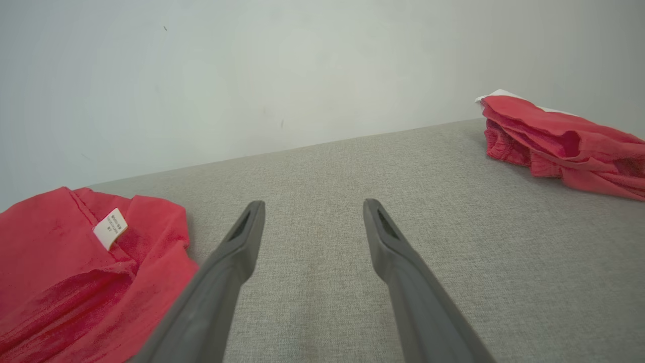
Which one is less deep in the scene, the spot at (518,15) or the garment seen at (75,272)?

garment seen at (75,272)

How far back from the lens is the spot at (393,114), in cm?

57.5

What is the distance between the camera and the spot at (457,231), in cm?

20.7

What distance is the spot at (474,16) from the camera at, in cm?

46.8

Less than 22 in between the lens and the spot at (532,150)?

Yes

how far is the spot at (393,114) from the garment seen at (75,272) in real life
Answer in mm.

592

